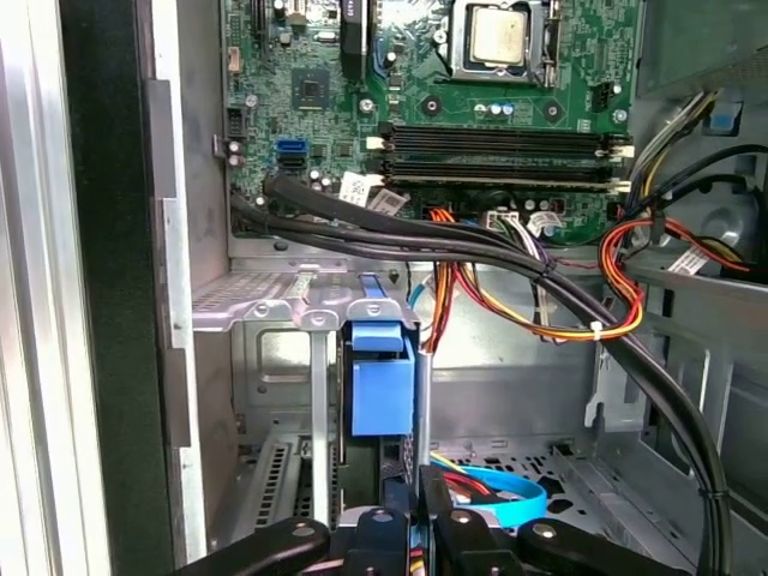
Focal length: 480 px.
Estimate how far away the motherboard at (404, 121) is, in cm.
28.7
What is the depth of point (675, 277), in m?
0.25
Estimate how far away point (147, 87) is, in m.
0.13
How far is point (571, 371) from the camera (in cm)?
33.6
